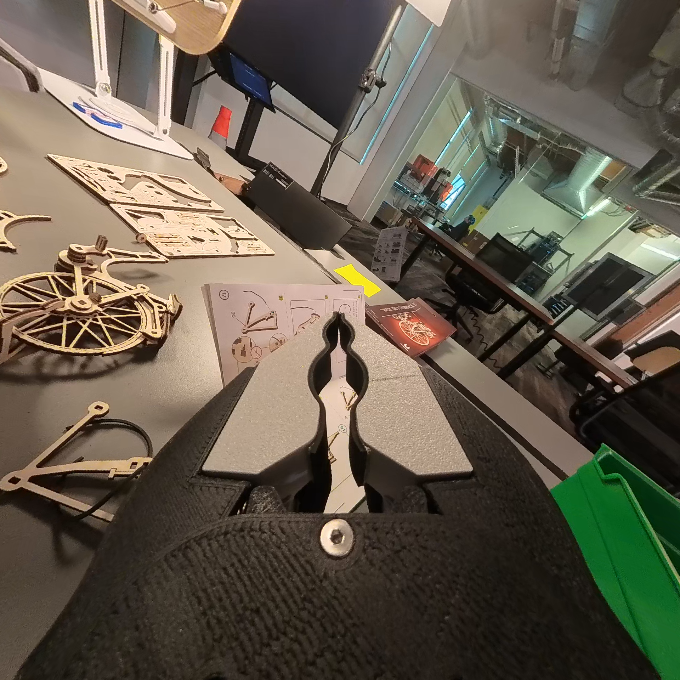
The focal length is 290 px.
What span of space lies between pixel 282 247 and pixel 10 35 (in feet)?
9.071

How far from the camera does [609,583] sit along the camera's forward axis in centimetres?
13.8

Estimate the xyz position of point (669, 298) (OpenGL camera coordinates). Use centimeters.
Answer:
(405.4, 51.6, -350.6)

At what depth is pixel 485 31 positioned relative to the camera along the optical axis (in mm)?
3561

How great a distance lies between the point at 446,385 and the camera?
89 millimetres

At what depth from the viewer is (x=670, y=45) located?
2431 mm

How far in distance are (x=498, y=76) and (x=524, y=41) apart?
39.6 centimetres

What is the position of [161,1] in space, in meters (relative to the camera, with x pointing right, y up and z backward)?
(-0.243, 0.461, -0.388)

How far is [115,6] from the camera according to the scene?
188.7 centimetres

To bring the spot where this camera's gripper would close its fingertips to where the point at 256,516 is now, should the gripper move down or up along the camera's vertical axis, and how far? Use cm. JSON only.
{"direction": "down", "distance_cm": 4.6}

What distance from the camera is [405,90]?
171.26 inches

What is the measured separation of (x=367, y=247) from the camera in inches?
153.47

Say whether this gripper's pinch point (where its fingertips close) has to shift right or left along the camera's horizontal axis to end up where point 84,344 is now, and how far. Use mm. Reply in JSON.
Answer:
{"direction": "left", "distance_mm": 150}

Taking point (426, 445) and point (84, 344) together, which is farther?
point (84, 344)

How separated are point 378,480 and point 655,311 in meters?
5.306

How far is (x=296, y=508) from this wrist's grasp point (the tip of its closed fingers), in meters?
0.111

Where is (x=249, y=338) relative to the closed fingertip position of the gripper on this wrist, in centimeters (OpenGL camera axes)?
(-6.1, -1.2, -3.9)

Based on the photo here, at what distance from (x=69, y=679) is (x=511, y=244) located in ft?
11.080

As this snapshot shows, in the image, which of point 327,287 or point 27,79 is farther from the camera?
point 327,287

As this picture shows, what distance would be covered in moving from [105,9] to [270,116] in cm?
147.4

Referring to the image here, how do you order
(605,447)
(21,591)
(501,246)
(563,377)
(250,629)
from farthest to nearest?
(563,377), (501,246), (605,447), (21,591), (250,629)

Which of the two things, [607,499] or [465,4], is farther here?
[465,4]

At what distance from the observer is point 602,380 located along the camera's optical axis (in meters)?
1.639

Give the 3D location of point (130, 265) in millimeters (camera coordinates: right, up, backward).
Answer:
(-176, 62, -240)

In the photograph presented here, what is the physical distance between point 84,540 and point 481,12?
5.291 m

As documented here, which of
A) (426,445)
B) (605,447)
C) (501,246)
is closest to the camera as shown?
(426,445)

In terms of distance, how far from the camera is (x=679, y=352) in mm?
1704
